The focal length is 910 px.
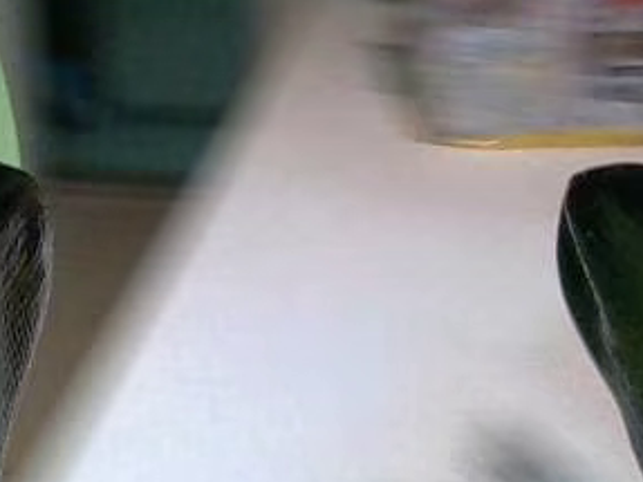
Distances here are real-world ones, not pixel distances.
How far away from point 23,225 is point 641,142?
446mm

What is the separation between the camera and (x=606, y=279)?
0.096 metres

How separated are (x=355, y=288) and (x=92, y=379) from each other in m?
0.109

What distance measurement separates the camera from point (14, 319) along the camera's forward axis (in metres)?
0.090

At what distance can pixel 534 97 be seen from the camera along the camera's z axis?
0.473 m

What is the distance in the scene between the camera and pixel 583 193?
0.098 metres

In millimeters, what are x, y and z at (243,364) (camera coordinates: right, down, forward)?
(-27, 40, 308)

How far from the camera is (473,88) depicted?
47.1 cm

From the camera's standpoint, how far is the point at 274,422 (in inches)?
10.96

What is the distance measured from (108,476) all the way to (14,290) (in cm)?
18.0

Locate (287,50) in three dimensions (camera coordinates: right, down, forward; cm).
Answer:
(-2.8, -15.8, 73.9)

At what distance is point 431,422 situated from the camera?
10.90 inches

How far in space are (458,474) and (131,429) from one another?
0.312 ft

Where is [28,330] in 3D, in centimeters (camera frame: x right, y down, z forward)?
(-3.1, 1.0, 9.6)

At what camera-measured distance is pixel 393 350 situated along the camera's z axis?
1.030 feet

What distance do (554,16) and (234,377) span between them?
0.867ft

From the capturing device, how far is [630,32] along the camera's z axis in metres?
0.460

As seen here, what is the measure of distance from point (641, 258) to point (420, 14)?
388 mm
